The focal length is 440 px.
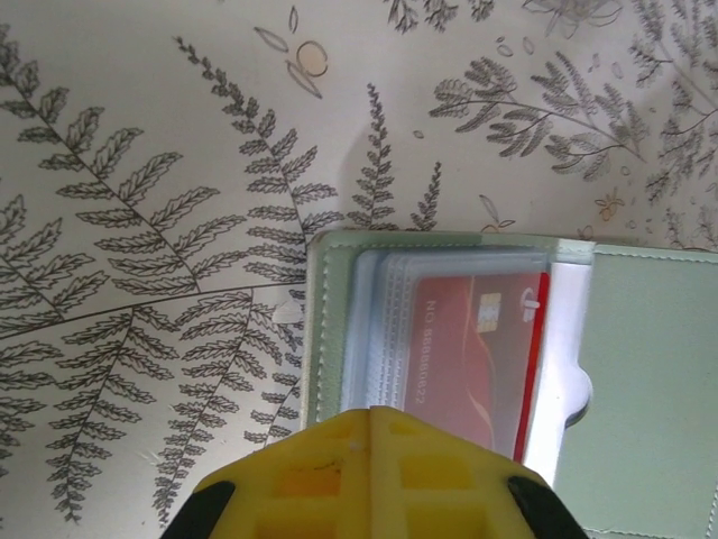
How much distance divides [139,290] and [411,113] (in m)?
0.077

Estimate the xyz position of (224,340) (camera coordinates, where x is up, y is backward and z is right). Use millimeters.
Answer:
(-16, -98, -31)

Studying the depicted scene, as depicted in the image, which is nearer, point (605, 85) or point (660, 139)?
point (605, 85)

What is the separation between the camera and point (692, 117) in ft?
0.614

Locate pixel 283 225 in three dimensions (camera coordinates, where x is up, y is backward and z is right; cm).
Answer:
(1.0, -10.0, -1.8)

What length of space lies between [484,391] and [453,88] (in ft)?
0.278

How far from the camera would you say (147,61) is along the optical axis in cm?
8.1

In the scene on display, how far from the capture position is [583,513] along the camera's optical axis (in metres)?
0.161

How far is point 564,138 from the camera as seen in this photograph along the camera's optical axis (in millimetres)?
146

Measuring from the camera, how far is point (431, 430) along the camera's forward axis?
0.079 meters

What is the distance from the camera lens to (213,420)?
100 mm

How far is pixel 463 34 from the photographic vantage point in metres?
0.117

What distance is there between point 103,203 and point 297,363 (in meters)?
0.055

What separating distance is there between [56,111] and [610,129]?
16.8 centimetres

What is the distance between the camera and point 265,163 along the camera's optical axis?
0.096 m

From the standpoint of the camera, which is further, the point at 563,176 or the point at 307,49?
the point at 563,176

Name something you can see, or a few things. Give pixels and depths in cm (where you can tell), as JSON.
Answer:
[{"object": "clear sleeves", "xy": [381, 326]}, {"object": "fern-patterned worktop", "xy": [146, 168], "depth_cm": 8.4}, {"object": "red plastic credit card", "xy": [471, 359], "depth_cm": 11.9}, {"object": "open sage-green bifold card holder", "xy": [651, 371]}]
